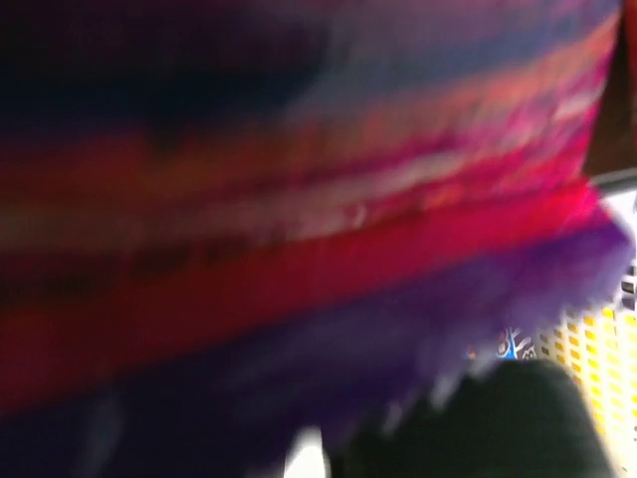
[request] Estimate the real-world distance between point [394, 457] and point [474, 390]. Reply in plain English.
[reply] Straight line: 9 millimeters.
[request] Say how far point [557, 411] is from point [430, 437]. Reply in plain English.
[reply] Roughly 11 millimeters.
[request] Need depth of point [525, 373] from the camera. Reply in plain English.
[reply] Roughly 34 millimeters.
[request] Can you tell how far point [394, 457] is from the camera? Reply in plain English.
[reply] It's roughly 29 millimeters from the lens.
